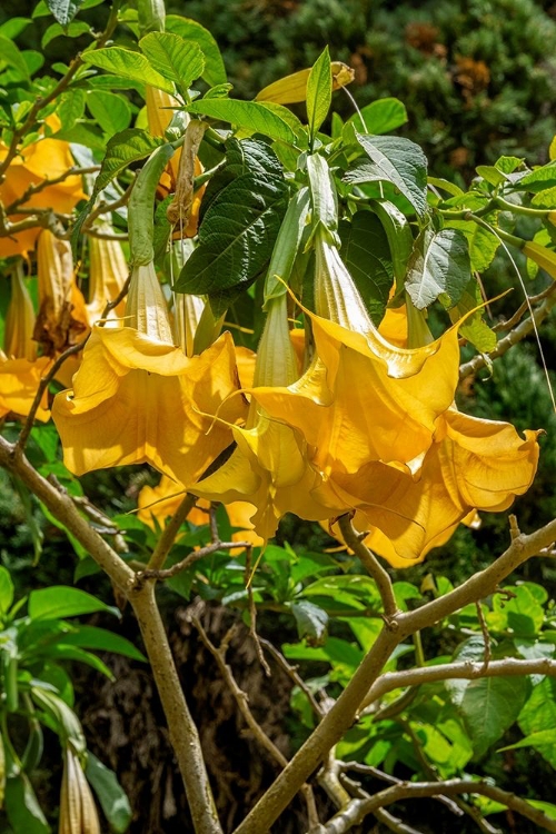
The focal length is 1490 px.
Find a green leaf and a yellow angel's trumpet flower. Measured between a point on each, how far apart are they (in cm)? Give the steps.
Green leaf: pixel (236, 235), depth ≈ 108.5 cm
Yellow angel's trumpet flower: pixel (148, 395), depth ≈ 107.2 cm
Offset in the image plane ≈ 13.3 cm
Depth offset = 108.5 − 107.2 = 1.3 cm
Straight-line distance = √(offset in the image plane² + depth offset²) = √(13.3² + 1.3²) = 13.4 cm
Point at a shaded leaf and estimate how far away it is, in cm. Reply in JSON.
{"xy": [368, 260], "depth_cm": 114.0}
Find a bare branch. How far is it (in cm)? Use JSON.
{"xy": [369, 565], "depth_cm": 133.8}
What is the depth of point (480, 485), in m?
1.04
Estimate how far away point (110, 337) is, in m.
1.01
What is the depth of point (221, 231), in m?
1.08
